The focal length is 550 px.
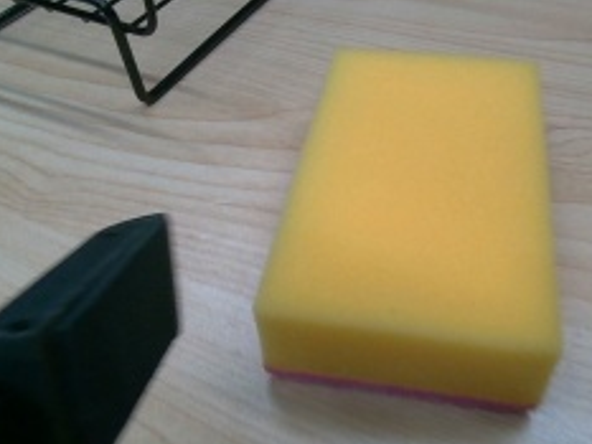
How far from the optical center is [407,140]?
0.15 metres

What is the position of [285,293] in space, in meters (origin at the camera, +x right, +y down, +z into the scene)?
(-0.002, 0.016, 0.125)

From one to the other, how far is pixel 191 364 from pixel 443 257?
72 millimetres

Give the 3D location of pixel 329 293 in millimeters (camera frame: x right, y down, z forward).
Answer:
(8, 16, 124)

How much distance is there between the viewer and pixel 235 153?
0.668ft

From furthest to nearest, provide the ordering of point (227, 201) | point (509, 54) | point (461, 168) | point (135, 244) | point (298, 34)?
point (298, 34)
point (509, 54)
point (227, 201)
point (461, 168)
point (135, 244)

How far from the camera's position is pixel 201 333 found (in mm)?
156

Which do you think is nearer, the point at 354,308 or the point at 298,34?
the point at 354,308

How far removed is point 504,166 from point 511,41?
0.12 meters

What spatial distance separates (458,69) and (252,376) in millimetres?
112

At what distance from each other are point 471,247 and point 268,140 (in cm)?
10.1

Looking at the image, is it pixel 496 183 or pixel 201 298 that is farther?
pixel 201 298

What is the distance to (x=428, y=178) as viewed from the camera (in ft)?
0.47

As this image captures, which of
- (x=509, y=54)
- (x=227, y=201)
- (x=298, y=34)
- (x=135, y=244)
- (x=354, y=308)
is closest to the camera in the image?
(x=135, y=244)

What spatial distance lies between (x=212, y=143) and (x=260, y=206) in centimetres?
3.9

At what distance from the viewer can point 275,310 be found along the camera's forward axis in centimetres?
12.4

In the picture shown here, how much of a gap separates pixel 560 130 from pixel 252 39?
140 mm

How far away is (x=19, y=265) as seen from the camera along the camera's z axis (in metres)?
0.18

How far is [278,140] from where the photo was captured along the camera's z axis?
0.676 feet

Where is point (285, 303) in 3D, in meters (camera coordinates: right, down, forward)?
(-0.002, 0.018, 0.124)

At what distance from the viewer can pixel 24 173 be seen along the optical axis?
20.8 centimetres

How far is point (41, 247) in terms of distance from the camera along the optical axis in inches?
7.23

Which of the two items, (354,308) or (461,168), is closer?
(354,308)
